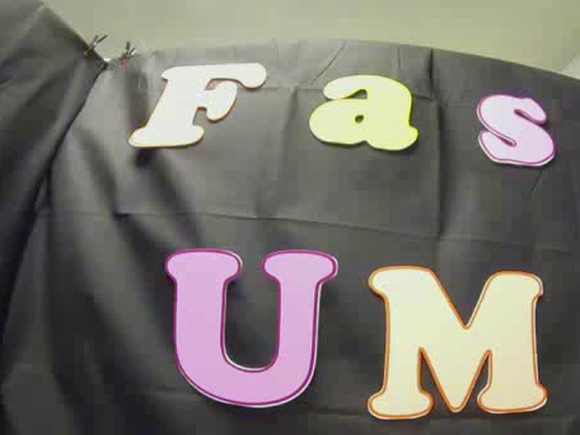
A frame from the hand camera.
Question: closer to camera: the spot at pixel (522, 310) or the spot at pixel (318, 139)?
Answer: spot at pixel (522, 310)

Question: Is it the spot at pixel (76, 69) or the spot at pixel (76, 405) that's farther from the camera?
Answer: spot at pixel (76, 69)

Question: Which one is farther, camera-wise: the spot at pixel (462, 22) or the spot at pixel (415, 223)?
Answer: spot at pixel (462, 22)

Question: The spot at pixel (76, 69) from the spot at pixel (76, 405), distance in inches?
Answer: 36.6

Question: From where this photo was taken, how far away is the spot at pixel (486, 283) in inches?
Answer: 25.9

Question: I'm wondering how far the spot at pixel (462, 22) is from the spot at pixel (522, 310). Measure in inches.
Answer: 62.4

